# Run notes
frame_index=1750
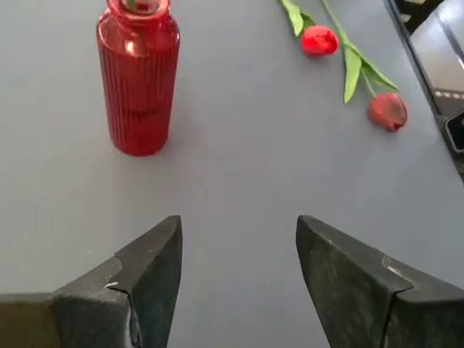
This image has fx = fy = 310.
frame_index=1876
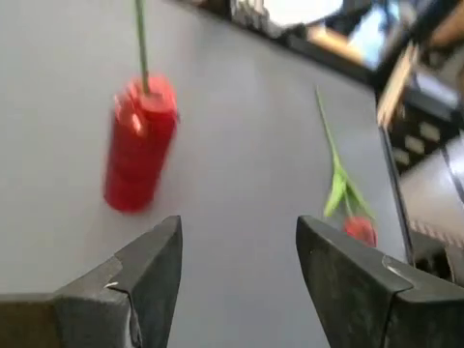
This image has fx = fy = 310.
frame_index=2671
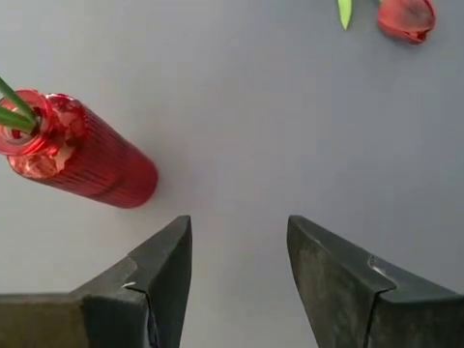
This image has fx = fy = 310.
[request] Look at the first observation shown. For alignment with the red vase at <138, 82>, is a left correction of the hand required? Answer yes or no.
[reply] yes
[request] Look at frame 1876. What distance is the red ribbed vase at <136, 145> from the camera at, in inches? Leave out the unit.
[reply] 9.3
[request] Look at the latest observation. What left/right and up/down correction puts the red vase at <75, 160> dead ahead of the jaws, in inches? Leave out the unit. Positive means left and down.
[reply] (3.3, -0.2)
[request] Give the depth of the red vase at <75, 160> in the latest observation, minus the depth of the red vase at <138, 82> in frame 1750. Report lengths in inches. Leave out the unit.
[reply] -1.2
